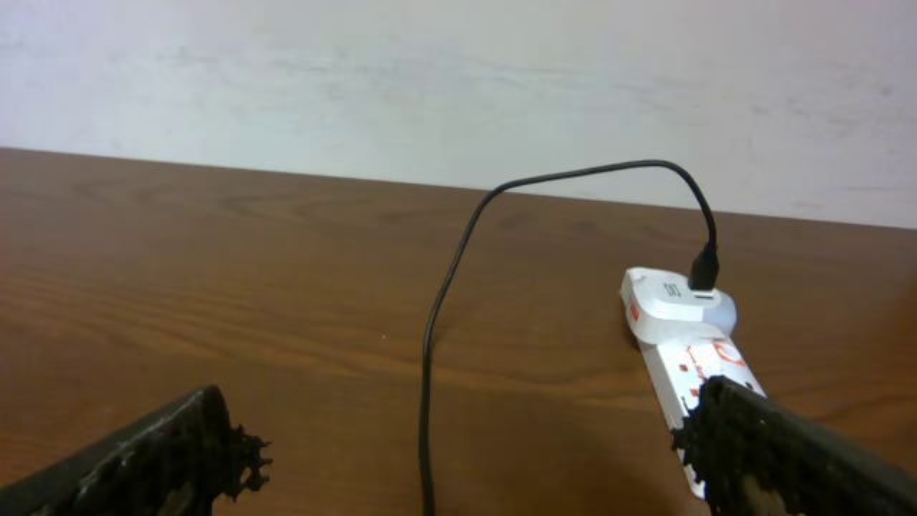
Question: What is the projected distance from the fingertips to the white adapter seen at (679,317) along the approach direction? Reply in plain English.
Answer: In the pointing direction, the distance still to close between the jaws and the white adapter seen at (679,317) is 202 millimeters.

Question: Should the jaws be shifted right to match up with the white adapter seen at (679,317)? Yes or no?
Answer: yes

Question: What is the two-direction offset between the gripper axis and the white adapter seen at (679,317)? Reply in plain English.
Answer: The in-plane displacement from the gripper axis to the white adapter seen at (679,317) amounts to 154 millimeters right and 100 millimeters down.

